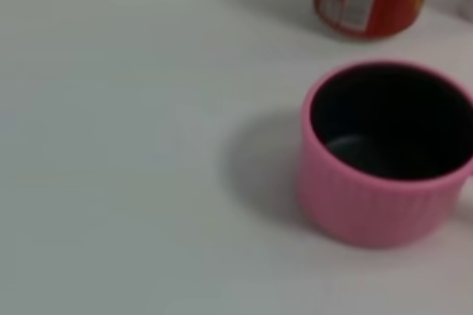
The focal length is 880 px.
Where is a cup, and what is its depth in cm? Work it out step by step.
Position in the image: (394, 136)
Edges: (435, 72), (435, 228)
Apparent size = 228 - 72 = 156 px
Physical size ~ 7.8 cm
Distance = focal length * physical size / apparent size = 880 * 7.8 / 156 = 44.0 cm
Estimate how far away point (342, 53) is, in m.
0.562
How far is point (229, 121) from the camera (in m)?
0.519
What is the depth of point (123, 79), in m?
0.542
